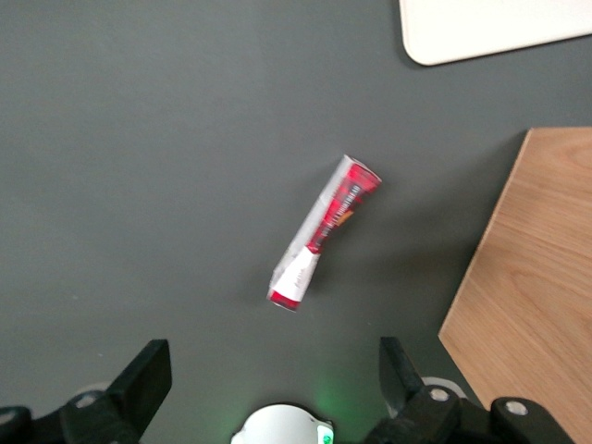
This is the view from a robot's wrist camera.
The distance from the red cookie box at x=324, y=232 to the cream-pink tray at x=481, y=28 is 34.2cm.
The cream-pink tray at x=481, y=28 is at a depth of 46.9cm.
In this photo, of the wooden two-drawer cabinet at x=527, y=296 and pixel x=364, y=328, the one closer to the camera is the wooden two-drawer cabinet at x=527, y=296.
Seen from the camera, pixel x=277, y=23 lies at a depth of 47.1cm.
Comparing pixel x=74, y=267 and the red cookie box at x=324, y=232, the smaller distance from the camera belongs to the red cookie box at x=324, y=232.
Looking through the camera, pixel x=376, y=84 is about 49.2cm away.
